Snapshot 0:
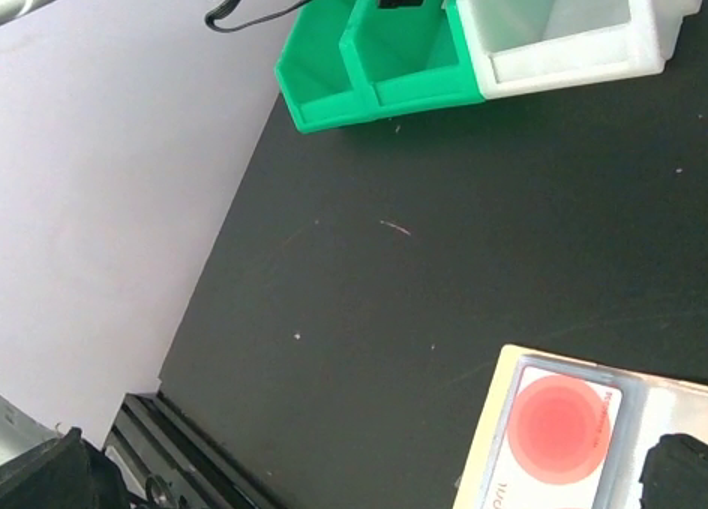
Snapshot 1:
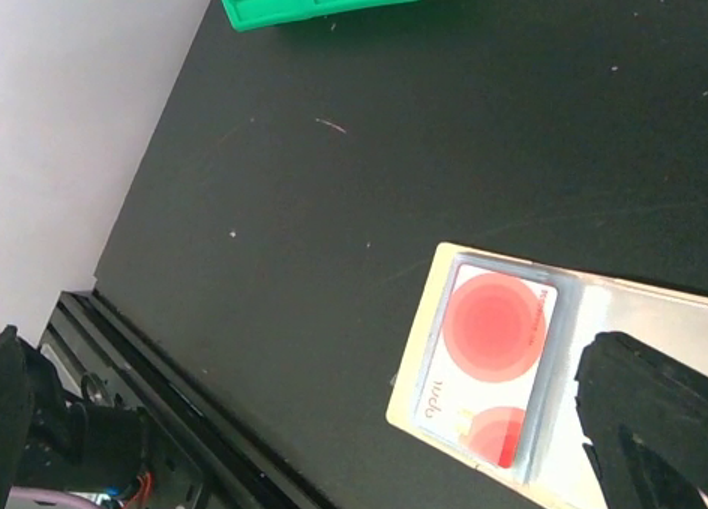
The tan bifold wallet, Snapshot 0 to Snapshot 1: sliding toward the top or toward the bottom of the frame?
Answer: Toward the top
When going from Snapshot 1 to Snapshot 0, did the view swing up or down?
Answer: Up
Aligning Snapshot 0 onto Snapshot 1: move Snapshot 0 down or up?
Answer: Up
